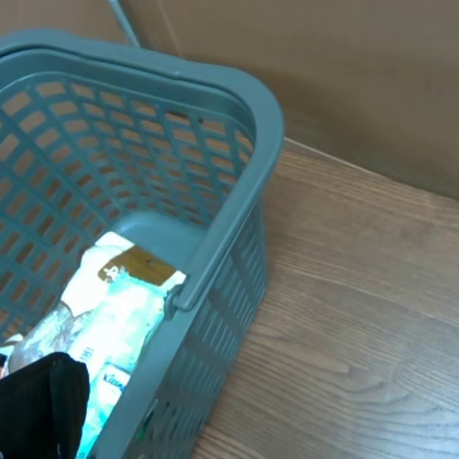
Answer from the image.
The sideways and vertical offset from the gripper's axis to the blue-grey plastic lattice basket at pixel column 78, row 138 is 8.3 inches to the left and 1.2 inches down.
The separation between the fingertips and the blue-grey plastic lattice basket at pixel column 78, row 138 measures 16.5 inches.
